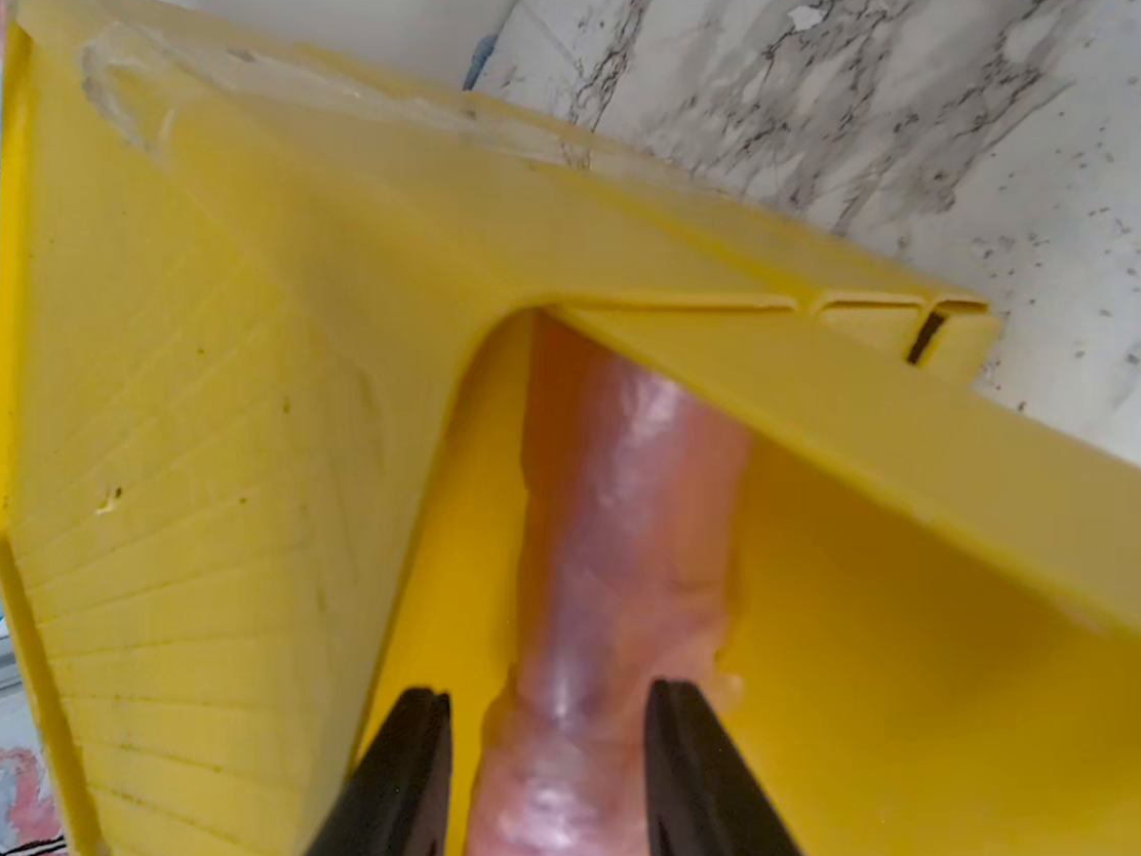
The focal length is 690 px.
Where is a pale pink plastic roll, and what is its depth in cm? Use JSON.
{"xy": [636, 459], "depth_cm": 9.8}
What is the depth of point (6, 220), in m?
0.197
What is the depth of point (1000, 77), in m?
0.221
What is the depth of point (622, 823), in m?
0.103
